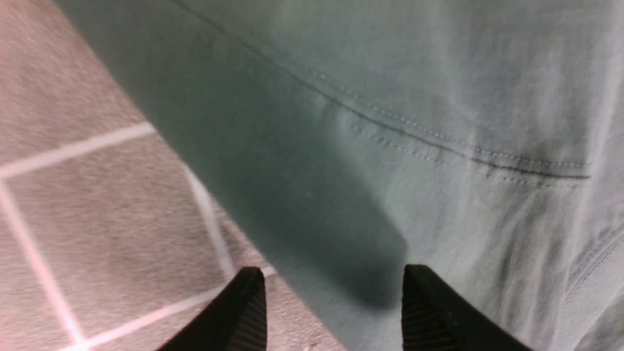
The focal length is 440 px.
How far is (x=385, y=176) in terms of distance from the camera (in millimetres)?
127

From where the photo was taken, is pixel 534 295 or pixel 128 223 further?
pixel 534 295

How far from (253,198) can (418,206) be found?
50mm

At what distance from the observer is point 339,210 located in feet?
0.415

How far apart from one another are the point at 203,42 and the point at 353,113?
4.2 cm

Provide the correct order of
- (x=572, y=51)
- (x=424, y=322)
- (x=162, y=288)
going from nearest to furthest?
(x=424, y=322) → (x=162, y=288) → (x=572, y=51)

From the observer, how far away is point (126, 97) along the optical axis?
0.341ft

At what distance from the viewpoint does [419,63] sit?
0.414ft

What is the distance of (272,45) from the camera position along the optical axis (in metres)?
0.109

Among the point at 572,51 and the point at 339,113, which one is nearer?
the point at 339,113

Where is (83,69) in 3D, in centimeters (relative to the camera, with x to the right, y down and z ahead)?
(-5.3, -2.6, 10.0)

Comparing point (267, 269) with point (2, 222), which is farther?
point (267, 269)

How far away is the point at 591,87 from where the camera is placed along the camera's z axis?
152 mm

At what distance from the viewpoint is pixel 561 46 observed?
0.145m

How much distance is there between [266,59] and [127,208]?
50 mm

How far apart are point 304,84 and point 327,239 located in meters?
0.045

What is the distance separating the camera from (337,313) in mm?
138

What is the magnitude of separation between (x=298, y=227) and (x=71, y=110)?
63mm

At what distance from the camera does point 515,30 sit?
0.138m

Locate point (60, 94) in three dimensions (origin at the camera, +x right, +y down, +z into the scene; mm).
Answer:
(-58, -20, 99)

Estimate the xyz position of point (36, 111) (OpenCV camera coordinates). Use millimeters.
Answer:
(-63, -16, 99)

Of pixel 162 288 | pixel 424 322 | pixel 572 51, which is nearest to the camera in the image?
pixel 424 322

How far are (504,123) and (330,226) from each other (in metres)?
0.066
